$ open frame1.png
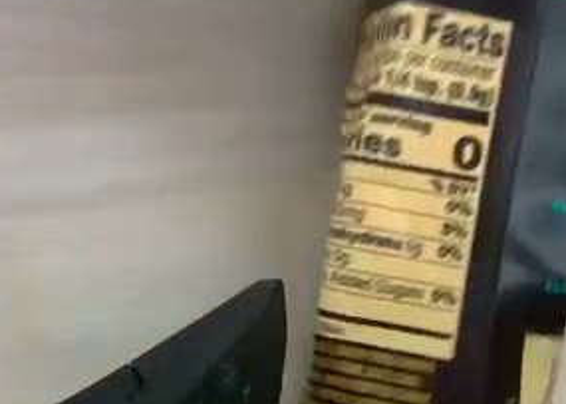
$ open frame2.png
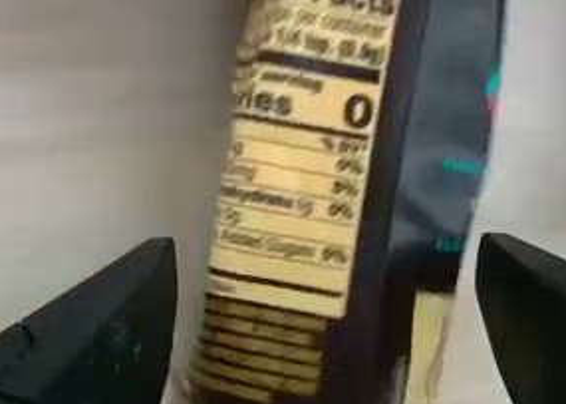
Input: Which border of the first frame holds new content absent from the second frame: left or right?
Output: left
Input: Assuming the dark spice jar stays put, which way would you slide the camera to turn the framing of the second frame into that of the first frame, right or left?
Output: left
